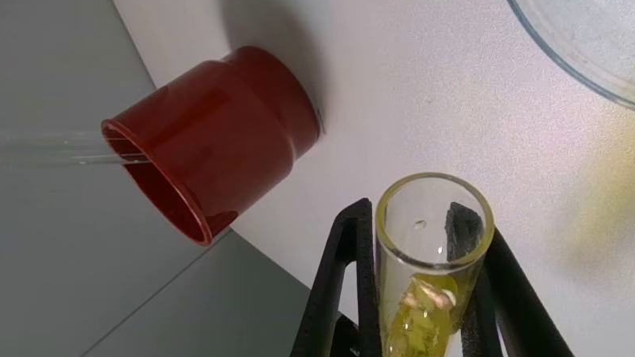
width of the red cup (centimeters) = 7
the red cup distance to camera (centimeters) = 26
